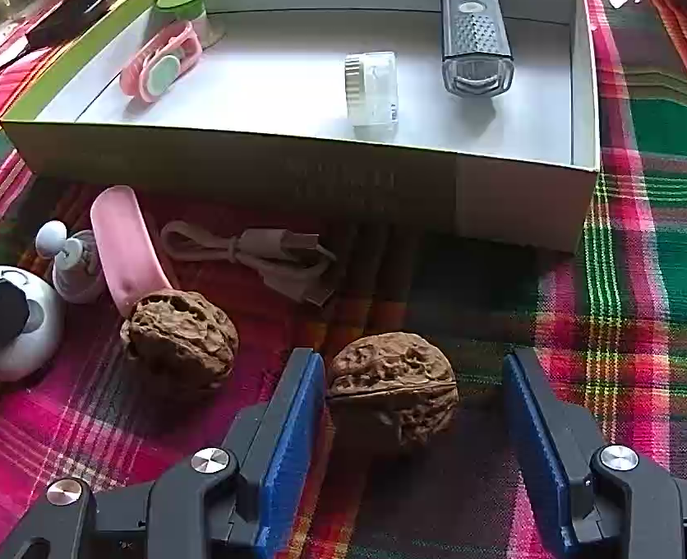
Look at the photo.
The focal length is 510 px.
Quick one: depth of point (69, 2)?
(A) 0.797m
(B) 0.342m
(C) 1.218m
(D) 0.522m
(B)
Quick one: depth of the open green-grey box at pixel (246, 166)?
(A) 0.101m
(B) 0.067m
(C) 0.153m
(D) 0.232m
(C)
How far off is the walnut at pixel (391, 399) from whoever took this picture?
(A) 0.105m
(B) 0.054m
(A)
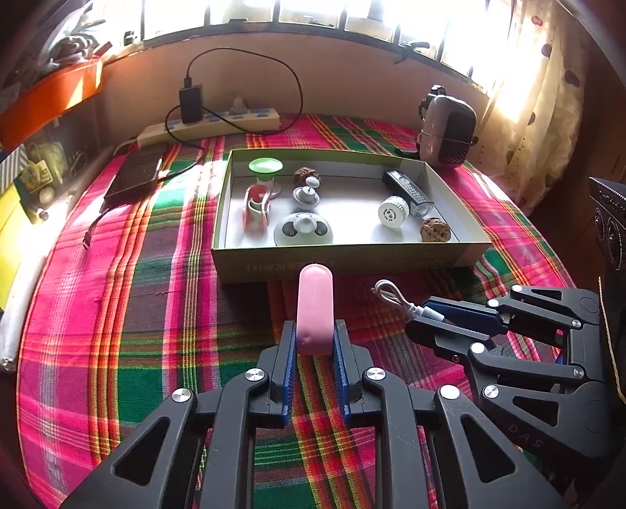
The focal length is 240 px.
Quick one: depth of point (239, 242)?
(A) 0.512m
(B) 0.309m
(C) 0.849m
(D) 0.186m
(D)
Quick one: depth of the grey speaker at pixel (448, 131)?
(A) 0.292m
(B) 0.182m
(A)
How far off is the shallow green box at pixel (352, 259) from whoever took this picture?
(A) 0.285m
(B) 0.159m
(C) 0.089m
(B)
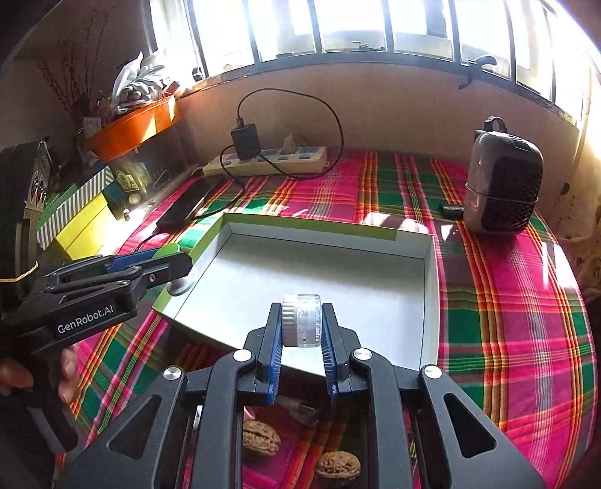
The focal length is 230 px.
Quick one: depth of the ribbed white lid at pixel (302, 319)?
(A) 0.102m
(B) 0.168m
(A)
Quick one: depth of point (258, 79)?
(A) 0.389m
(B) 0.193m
(A)
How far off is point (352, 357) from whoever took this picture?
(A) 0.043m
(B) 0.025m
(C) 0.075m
(C)
